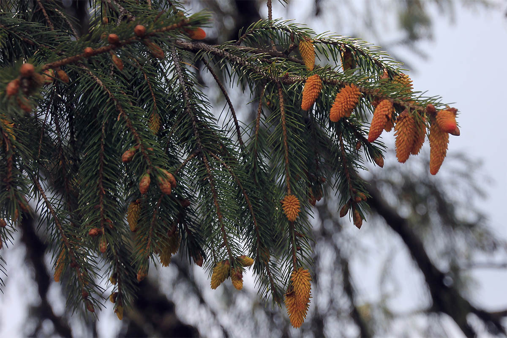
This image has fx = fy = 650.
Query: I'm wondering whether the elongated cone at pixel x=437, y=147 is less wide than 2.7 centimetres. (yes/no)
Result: yes
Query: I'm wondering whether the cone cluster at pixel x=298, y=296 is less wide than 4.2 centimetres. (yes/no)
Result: yes
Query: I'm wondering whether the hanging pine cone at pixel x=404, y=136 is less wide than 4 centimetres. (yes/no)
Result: yes
